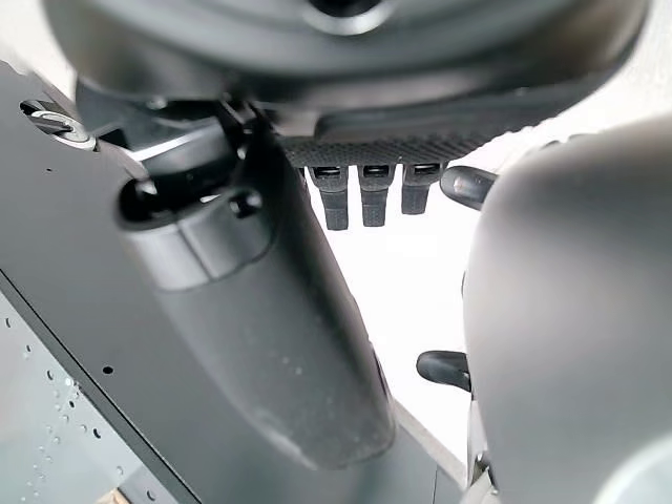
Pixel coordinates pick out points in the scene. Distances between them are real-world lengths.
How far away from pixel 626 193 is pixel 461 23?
1.39 inches

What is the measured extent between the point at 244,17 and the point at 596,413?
70 mm

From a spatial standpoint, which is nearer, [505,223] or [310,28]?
[310,28]

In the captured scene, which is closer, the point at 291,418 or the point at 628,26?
the point at 628,26

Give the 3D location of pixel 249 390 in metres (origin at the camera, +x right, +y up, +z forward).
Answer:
(-0.017, -0.026, 0.064)

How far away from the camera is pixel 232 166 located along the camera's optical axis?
5.2cm

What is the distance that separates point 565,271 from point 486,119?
29mm

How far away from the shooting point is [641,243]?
4.3 centimetres

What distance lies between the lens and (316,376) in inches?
2.67

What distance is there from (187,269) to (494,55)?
0.055m

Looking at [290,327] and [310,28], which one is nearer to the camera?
[310,28]

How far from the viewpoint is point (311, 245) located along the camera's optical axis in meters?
0.061

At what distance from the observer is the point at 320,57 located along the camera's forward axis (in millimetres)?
42

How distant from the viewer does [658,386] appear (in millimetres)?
39

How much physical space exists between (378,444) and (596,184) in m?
0.077

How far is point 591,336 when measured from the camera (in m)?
0.044

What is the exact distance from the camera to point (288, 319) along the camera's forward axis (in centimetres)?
6.0

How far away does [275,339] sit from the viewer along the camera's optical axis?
6.1cm

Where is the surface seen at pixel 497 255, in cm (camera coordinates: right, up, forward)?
(3.1, 0.1, 6.0)

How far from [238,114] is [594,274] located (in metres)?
0.060

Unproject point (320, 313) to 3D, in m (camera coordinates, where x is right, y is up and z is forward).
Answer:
(-0.003, -0.011, 0.064)
